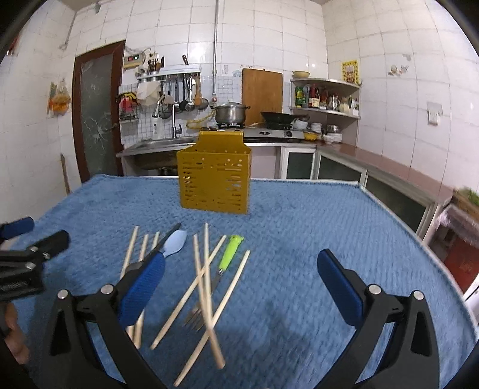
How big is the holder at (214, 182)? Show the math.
True size ≈ 18.1 cm
Opposite edges: (214, 131), (214, 210)
Apparent size = 210 - 131 = 79 px
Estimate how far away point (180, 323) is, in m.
0.166
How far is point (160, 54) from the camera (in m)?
1.231
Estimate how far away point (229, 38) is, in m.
1.309
